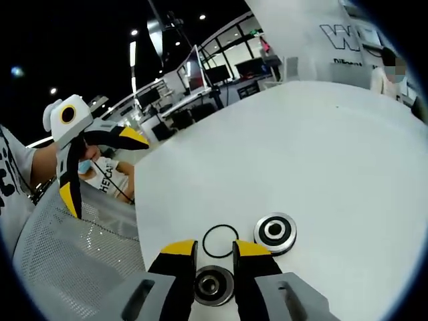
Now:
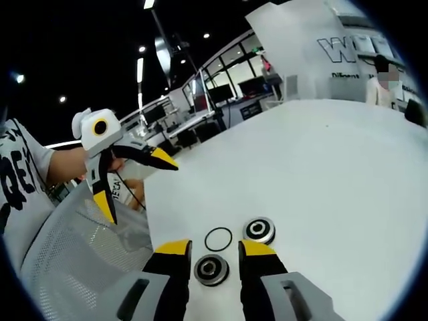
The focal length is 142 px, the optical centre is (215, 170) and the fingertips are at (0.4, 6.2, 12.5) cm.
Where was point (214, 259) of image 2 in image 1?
[216, 272]
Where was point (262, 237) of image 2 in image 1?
[281, 242]
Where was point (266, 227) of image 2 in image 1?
[286, 229]
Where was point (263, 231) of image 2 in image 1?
[282, 235]
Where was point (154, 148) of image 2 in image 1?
[125, 127]
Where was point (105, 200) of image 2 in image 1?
[69, 193]
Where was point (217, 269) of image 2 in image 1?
[221, 287]
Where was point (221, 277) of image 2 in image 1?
[227, 297]
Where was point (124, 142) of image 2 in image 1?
[94, 126]
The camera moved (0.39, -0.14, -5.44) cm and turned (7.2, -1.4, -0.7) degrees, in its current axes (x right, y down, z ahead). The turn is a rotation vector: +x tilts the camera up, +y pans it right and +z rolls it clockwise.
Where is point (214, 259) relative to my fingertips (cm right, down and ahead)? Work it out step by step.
In image 1: (216, 272)
Lens distortion: too large to triangulate
Depth ≈ 14.6 cm
Right of the camera ≈ -0.1 cm
Down from the camera ≈ 10.6 cm
Offset = (right, down, depth) − fingertips = (-0.1, 10.6, 14.6) − (0.4, 6.2, 12.5) = (-0.5, 4.4, 2.1) cm
Between the fingers? no
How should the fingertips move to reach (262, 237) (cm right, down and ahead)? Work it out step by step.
In image 1: (281, 242)
Lens distortion: too large to triangulate
Depth ≈ 14.8 cm
Right of the camera ≈ 5.6 cm
Down from the camera ≈ 7.9 cm
Offset = (right, down, depth) − fingertips = (5.6, 7.9, 14.8) − (0.4, 6.2, 12.5) = (5.2, 1.7, 2.3) cm
Between the fingers? no
